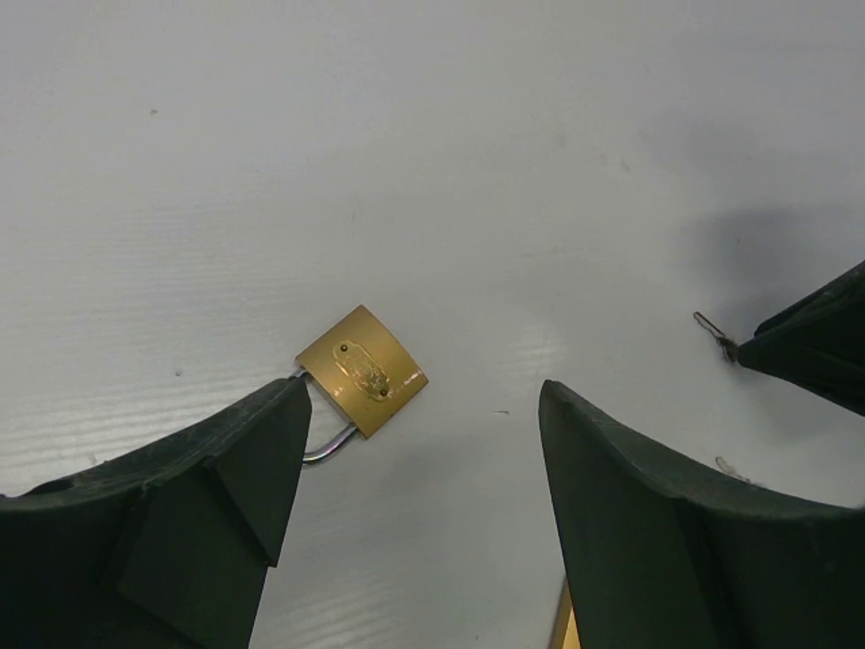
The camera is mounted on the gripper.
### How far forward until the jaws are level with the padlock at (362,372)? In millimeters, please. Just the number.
50

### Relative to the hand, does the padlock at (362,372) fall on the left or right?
left

